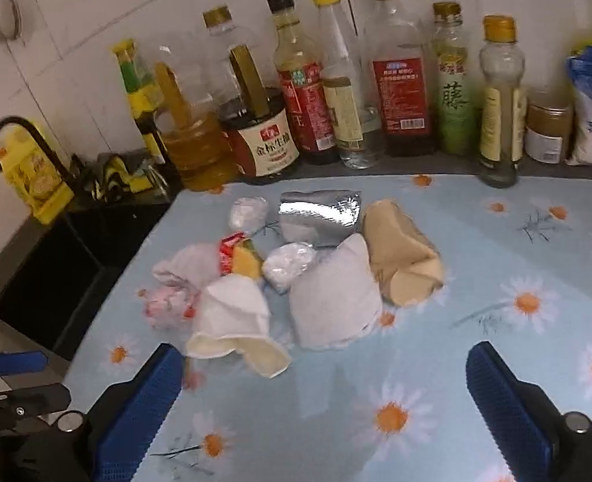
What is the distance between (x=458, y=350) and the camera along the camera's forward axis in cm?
25.9

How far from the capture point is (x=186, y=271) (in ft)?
1.206

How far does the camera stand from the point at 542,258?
0.288 m

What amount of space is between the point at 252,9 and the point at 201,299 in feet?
1.289

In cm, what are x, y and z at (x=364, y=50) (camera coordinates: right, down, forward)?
(7.8, -22.7, 37.9)

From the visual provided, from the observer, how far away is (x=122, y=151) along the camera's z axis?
721 millimetres

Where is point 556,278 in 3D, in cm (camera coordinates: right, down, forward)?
(24.1, 3.4, 26.8)

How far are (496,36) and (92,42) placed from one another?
2.167 ft

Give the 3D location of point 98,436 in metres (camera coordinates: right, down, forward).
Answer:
(-0.048, 0.046, 0.067)

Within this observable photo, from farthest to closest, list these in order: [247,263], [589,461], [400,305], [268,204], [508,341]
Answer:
[268,204]
[247,263]
[400,305]
[508,341]
[589,461]

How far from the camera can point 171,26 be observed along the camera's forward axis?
0.471 m

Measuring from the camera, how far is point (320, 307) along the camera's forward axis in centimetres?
27.8

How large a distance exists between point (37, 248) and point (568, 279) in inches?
36.70

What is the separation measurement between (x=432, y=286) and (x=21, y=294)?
0.802 m

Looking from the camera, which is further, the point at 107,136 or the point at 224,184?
the point at 107,136

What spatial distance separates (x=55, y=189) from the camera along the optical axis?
2.320ft

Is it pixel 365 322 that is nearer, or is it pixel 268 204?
pixel 365 322

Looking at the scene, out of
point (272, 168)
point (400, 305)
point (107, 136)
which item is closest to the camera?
point (400, 305)

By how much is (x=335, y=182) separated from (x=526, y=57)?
31.4 cm

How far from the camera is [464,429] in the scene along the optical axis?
0.697ft

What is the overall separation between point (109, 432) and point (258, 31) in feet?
1.660

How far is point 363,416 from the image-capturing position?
0.247m

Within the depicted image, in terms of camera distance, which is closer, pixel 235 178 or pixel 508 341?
pixel 508 341
